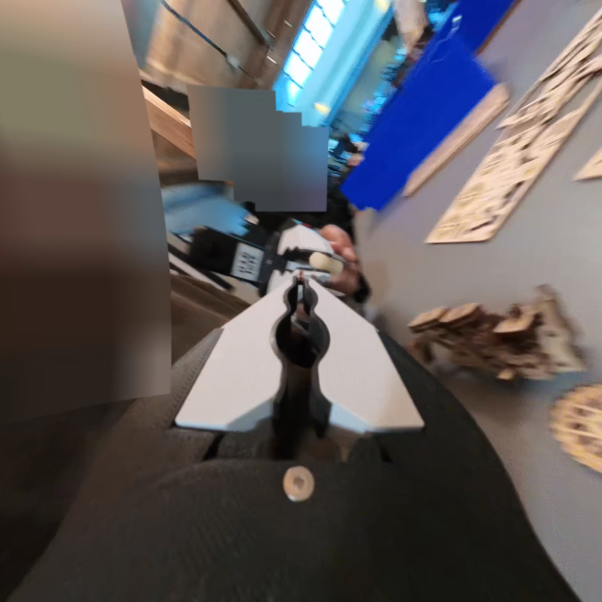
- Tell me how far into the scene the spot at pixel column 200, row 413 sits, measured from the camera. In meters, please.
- 0.066 m
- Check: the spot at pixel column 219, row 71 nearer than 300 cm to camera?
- No
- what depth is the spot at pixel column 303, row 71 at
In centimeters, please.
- 502.8 cm
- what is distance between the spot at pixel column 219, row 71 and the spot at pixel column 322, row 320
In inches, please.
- 221.6 in
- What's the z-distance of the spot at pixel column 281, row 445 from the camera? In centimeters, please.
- 22.4 cm
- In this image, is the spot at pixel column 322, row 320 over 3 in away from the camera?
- Yes
